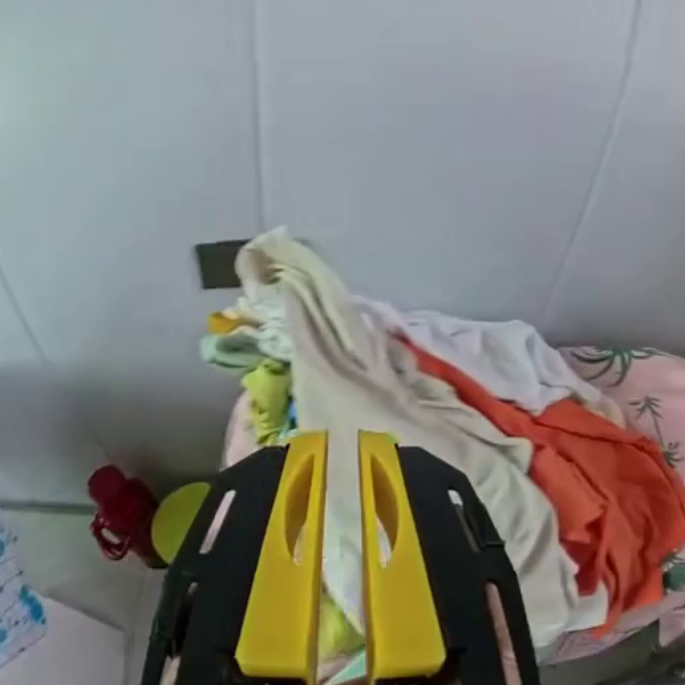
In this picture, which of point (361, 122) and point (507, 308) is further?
point (507, 308)

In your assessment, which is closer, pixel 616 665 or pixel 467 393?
pixel 467 393

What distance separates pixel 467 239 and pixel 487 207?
0.230 feet

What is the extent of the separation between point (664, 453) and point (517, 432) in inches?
15.10

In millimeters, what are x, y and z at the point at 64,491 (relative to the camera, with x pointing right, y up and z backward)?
(-1065, -485, -1086)

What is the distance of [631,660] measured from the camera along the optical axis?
2.884 ft

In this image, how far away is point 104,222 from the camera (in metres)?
0.596

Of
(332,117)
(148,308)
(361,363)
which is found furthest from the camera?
(148,308)

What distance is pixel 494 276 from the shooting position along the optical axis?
718 millimetres

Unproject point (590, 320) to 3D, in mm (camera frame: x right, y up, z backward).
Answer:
(579, 85, -779)

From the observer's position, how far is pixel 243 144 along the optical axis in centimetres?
55.7

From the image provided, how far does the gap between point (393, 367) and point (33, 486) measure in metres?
1.472

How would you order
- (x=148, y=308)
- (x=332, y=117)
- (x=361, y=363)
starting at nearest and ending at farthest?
1. (x=361, y=363)
2. (x=332, y=117)
3. (x=148, y=308)

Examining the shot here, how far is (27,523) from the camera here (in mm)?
1073

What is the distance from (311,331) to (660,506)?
62.7cm

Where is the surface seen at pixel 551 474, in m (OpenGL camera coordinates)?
(0.237, -0.135, -0.357)

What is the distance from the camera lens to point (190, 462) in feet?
3.349

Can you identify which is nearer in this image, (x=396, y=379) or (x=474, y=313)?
(x=396, y=379)

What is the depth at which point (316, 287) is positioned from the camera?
41.2 centimetres

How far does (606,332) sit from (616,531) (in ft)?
1.908

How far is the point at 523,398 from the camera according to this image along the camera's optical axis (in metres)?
0.450

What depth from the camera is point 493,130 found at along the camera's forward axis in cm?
55.0

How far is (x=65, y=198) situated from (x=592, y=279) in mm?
1040
